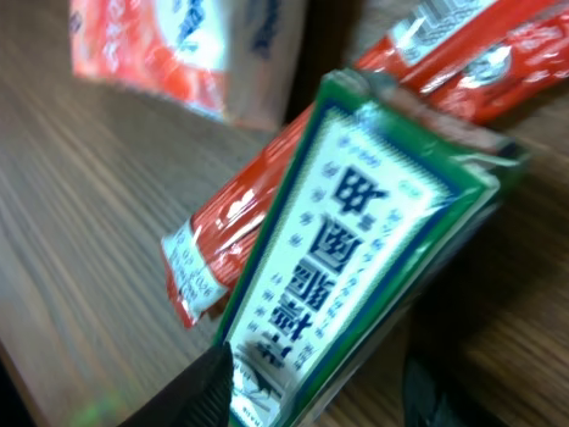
To reach the orange-and-white packet, the hand has to go left.
I need to move sideways to line up with the narrow green-and-white box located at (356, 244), and the move is 0.3 inches to the right.
Straight-line range from the fingertips to the red stick sachet: 1.7 inches.
